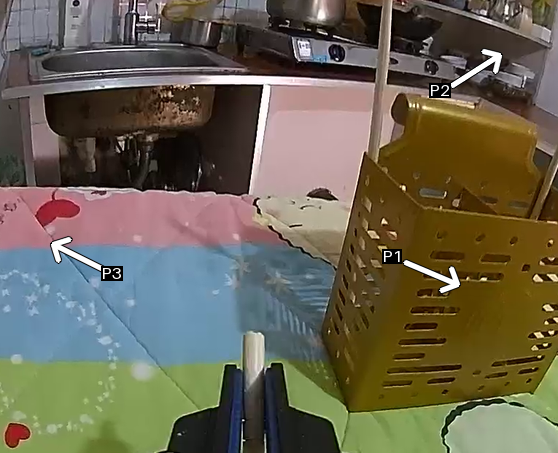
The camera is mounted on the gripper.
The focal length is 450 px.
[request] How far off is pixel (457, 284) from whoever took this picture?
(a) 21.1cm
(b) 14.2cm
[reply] a
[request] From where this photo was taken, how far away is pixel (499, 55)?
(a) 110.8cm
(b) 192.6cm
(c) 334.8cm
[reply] b
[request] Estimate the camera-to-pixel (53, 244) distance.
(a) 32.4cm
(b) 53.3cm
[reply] a
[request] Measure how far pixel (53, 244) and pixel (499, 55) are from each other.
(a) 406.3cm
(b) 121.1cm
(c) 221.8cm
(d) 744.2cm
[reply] c
